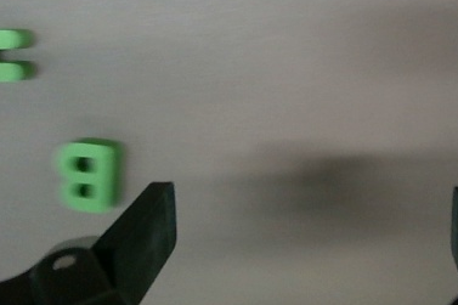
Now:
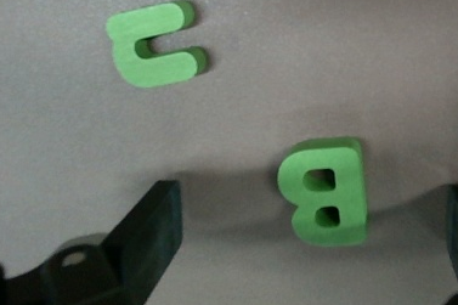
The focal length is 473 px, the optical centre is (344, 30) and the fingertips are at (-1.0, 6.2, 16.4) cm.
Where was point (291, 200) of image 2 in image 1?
[59, 175]
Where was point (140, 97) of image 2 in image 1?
out of view
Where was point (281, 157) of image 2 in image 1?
[60, 145]
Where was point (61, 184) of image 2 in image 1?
out of view
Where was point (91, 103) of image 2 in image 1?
out of view
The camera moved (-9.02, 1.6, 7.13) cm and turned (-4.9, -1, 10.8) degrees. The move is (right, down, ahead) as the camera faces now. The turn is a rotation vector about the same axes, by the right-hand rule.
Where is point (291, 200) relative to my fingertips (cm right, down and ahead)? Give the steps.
In image 1: (59, 175)
Lens distortion: small
Corrected for the turn = (59, 175) rotated by (4.9, 1, -10.8) degrees = (105, 179)
Shift in x = 105 - 291 = -186 px
Pixels from centre = 105 - 344 = -239 px
Depth = (focal length * move right - pixels from centre * move ahead) / shift = (473 * (-9.02) - (-239) * 7.13) / (-186) = (-4266.46 - (-1704.07)) / (-186) = -2562.39 / (-186) = 13.8 cm
Right of the camera = (x - centre x) * depth / focal length = (291 - 344) * 13.8 / 473 = -1.5 cm
Down from the camera = (y - centre y) * depth / focal length = (200 - 30) * 13.8 / 473 = 5.0 cm
From the fingertips = (right, down, depth) - fingertips = (-1.5, 5.0, 13.8) - (-1.0, 6.2, 16.4) = (-0.5, -1.2, -2.6) cm
Between the fingers? maybe
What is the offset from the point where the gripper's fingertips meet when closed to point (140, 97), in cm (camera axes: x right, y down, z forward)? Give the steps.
In image 1: out of view, so can't triangulate
Depth ~ 14.6 cm
Right of the camera = (x - centre x) * depth / focal length = (140 - 344) * 14.6 / 473 = -6.3 cm
Down from the camera = (y - centre y) * depth / focal length = (97 - 30) * 14.6 / 473 = 2.1 cm
From the fingertips = (right, down, depth) - fingertips = (-6.3, 2.1, 14.6) - (-1.0, 6.2, 16.4) = (-5.3, -4.1, -1.8) cm
Between the fingers? no
